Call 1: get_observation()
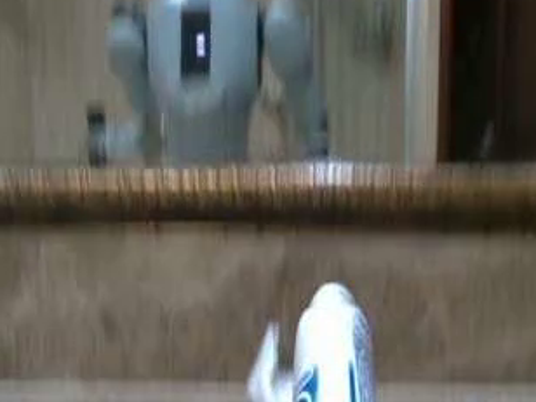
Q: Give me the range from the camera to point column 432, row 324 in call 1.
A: 58.8 cm.
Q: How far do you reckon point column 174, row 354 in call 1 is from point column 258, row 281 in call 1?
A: 10.8 cm.
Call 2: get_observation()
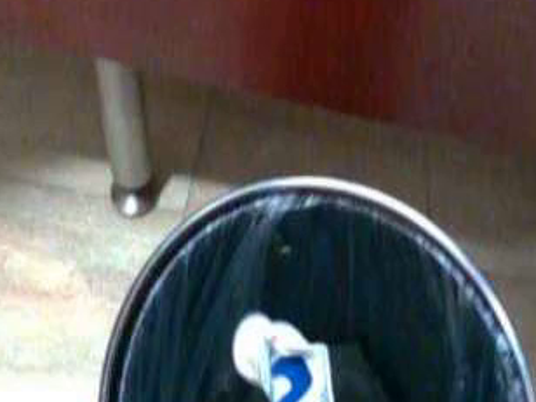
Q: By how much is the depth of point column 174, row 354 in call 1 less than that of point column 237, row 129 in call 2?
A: 18.2 cm.
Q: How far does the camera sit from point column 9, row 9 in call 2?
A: 48.7 cm.
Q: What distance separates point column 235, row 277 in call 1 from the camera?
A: 60.0 cm.
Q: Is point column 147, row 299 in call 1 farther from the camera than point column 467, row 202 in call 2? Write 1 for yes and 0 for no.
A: 0
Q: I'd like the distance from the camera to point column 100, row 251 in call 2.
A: 67.5 cm.
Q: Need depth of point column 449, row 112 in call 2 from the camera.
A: 48.5 cm.
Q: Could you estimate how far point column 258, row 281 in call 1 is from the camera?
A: 59.8 cm.
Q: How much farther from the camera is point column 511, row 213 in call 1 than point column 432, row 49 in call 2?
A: 11.5 cm.
